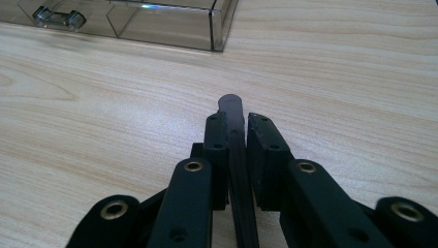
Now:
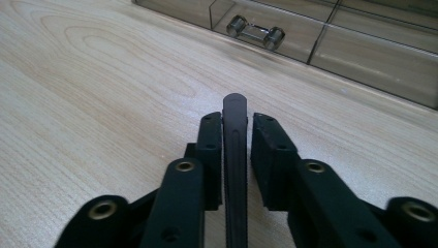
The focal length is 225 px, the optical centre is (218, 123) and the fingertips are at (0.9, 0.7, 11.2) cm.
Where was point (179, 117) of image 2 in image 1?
out of view
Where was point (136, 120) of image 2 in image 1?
out of view
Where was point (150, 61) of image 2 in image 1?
out of view
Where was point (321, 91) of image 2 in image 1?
[127, 56]
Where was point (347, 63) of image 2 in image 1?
[151, 31]
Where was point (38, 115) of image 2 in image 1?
out of view
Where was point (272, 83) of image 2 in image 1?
[85, 59]
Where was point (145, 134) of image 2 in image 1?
out of view
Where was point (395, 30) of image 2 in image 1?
out of view
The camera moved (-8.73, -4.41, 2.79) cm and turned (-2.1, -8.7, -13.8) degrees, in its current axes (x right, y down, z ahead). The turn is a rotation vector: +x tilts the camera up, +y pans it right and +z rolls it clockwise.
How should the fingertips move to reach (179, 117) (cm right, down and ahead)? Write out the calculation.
Same point in image 1: out of view, so can't triangulate
Depth by eye ≈ 12.7 cm
Right of the camera = (x − centre x) × depth ÷ focal length = (179 − 218) × 12.7 ÷ 225 = -2.2 cm
Down from the camera = (y − centre y) × depth ÷ focal length = (117 − 123) × 12.7 ÷ 225 = -0.3 cm
Offset = (right, down, depth) − fingertips = (-2.2, -0.3, 12.7) − (0.9, 0.7, 11.2) = (-3.1, -1.0, 1.5) cm
Would closing now pinch that exact spot? no
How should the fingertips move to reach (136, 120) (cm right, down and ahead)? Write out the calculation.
Same point in image 1: out of view, so can't triangulate
Depth by eye ≈ 12.8 cm
Right of the camera = (x − centre x) × depth ÷ focal length = (136 − 218) × 12.8 ÷ 225 = -4.7 cm
Down from the camera = (y − centre y) × depth ÷ focal length = (120 − 123) × 12.8 ÷ 225 = -0.2 cm
Offset = (right, down, depth) − fingertips = (-4.7, -0.2, 12.8) − (0.9, 0.7, 11.2) = (-5.6, -0.9, 1.6) cm
Would closing now pinch that exact spot? no
